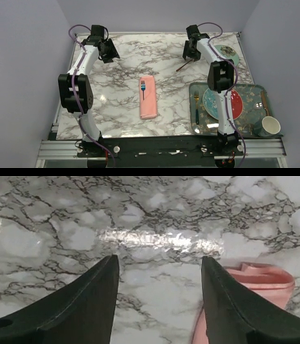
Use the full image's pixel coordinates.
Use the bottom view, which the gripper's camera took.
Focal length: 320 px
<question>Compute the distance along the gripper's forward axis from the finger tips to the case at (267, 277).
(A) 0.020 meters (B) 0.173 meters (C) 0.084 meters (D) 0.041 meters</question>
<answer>(C)</answer>
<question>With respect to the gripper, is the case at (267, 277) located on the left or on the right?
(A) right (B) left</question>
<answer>(A)</answer>
